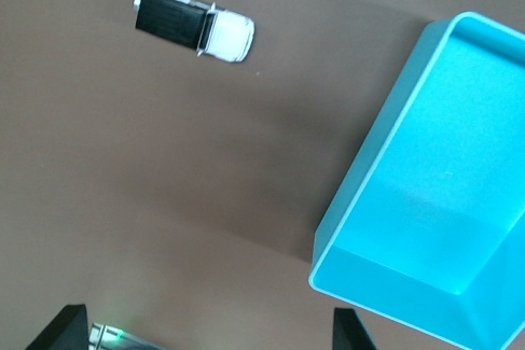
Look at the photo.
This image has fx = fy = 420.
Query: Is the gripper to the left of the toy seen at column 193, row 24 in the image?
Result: No.
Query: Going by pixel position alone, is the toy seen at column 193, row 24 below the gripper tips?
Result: No.
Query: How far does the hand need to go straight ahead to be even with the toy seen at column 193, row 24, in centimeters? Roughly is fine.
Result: About 31 centimeters along the axis.
